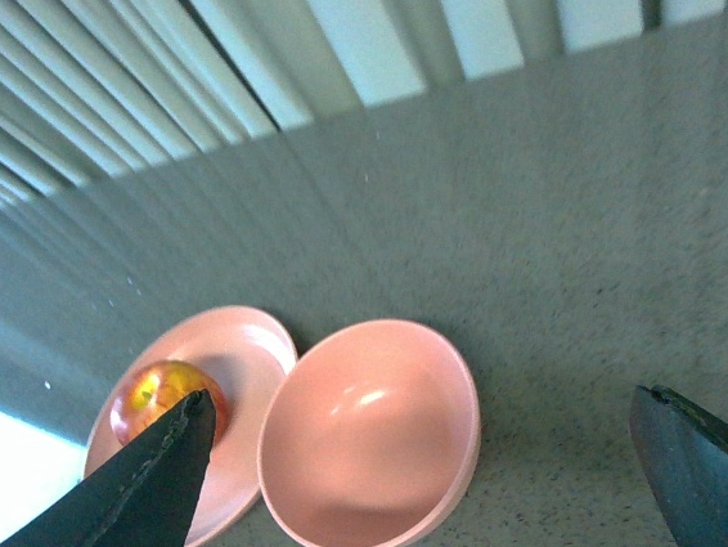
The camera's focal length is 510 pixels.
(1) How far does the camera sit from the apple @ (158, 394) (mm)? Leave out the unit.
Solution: 361
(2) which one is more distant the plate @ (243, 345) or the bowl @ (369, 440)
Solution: plate
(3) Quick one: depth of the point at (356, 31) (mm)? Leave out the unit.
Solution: 527
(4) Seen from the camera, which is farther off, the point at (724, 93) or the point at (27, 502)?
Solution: point at (27, 502)
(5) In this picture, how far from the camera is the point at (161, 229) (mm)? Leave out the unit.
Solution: 636
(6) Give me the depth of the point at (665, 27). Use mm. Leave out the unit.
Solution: 452
